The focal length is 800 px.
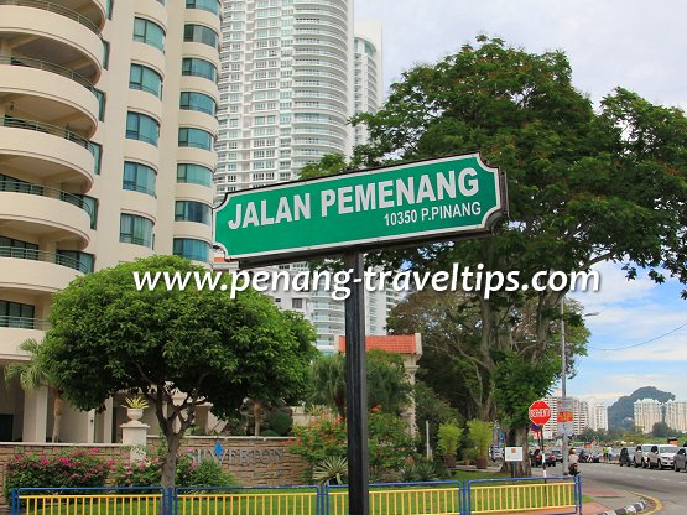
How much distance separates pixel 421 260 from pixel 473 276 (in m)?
2.17

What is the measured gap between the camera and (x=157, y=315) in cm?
1618

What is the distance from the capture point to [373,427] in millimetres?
26703

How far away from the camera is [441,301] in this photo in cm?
4910

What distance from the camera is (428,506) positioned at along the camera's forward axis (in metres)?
16.2

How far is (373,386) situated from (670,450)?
74.7ft

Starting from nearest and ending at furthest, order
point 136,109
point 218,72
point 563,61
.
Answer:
point 563,61
point 136,109
point 218,72

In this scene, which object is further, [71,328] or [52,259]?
[52,259]

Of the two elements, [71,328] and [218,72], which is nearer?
[71,328]

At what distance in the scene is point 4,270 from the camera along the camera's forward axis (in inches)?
1232

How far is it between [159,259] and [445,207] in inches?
547

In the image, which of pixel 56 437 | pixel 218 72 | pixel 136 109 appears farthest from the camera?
pixel 218 72

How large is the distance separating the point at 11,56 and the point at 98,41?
3.68 meters

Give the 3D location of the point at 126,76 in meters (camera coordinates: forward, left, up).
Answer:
(39.37, 10.51, 8.80)

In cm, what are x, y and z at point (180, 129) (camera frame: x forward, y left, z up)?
(4592, 928, 728)

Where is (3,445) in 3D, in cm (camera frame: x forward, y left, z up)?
(2283, 969, -535)

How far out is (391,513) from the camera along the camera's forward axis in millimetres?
16085

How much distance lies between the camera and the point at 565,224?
976 inches

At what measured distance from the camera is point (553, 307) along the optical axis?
92.0 ft

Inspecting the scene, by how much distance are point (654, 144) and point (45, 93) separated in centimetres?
2341

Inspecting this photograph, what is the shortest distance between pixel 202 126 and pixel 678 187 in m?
28.7

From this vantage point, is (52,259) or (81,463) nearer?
(81,463)

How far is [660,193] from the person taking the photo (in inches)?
1023
